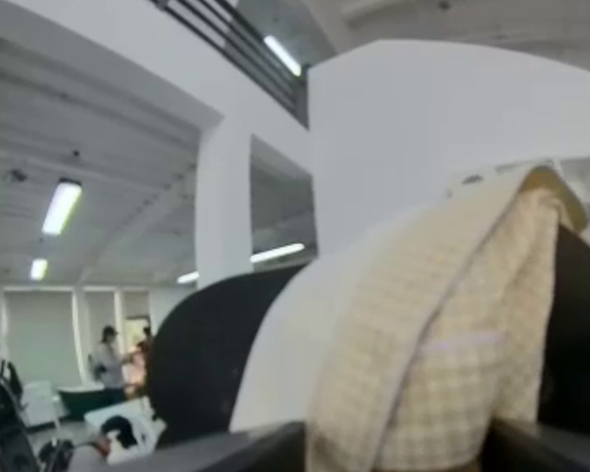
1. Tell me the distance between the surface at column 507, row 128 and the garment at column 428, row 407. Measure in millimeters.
Looks like 2288 millimeters.
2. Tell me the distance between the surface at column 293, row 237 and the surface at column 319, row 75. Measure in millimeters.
Looks like 2579 millimeters.
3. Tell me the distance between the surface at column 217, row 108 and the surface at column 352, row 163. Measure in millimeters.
Looks like 1132 millimeters.
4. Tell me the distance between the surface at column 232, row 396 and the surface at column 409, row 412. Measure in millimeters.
Looks like 168 millimeters.
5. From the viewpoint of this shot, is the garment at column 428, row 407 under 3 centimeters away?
no
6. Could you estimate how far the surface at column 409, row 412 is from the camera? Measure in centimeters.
6 centimeters or so.
